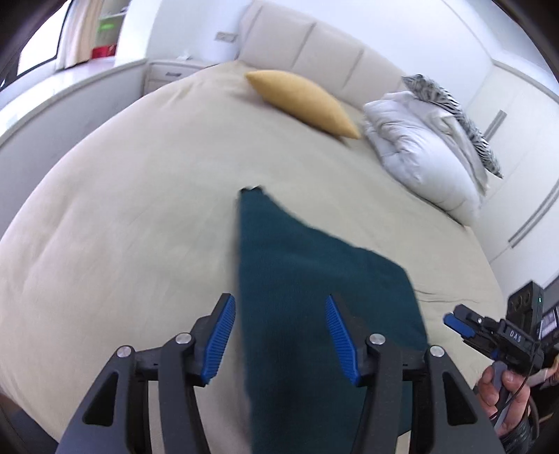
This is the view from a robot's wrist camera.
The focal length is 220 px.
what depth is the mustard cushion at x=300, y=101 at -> Estimated at 529 millimeters.
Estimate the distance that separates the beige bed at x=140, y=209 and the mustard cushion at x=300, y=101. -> It's about 544 millimeters.
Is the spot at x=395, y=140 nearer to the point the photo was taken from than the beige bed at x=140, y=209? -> no
